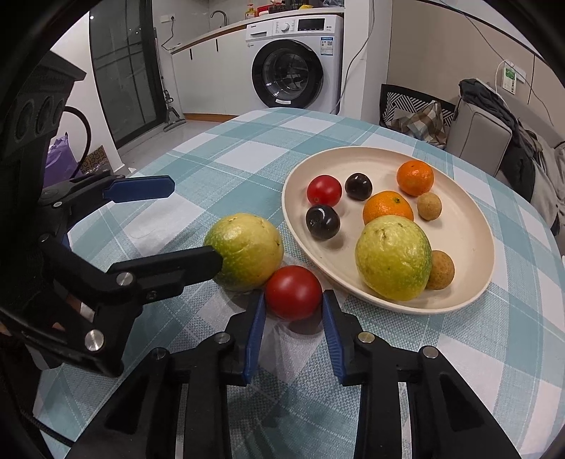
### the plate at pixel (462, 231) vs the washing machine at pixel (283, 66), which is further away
The washing machine.

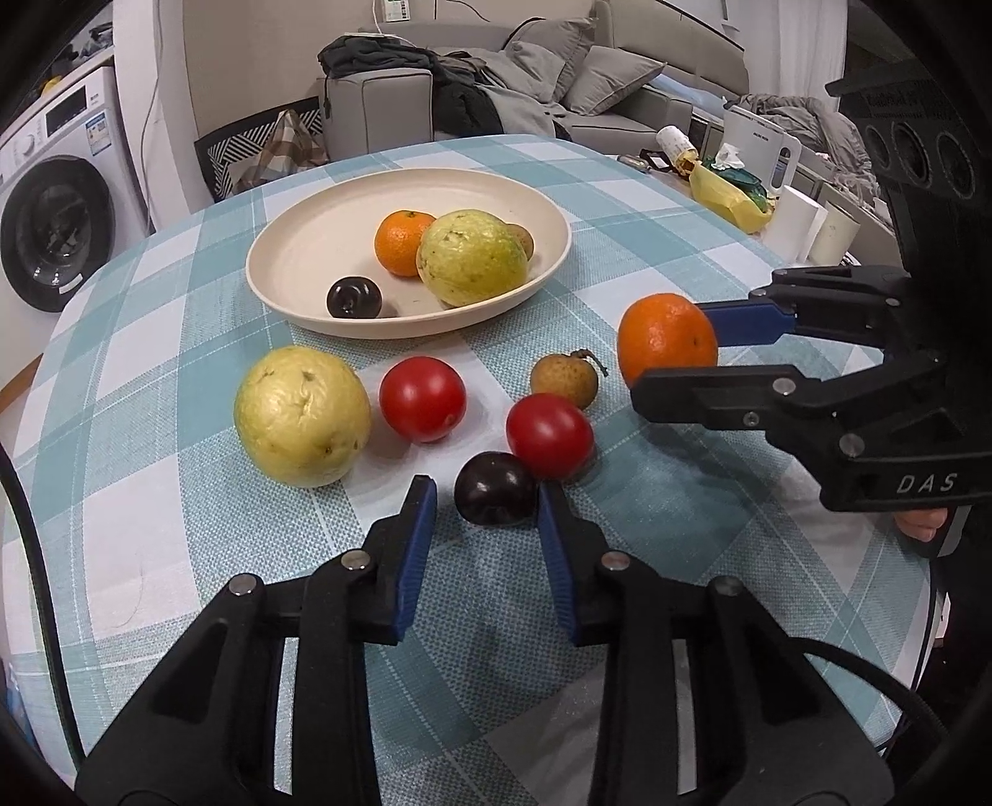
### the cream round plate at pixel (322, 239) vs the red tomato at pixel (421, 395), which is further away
The cream round plate.

